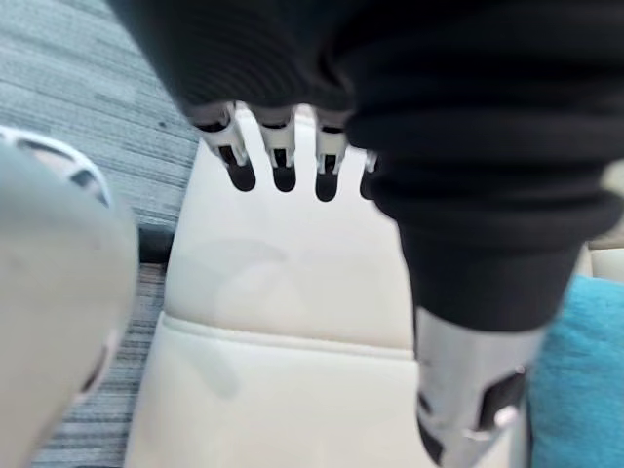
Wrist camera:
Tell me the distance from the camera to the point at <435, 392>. 6.7 cm
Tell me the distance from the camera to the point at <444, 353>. 6.2 cm
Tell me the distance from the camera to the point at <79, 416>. 15.9 cm
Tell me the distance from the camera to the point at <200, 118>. 9.7 cm
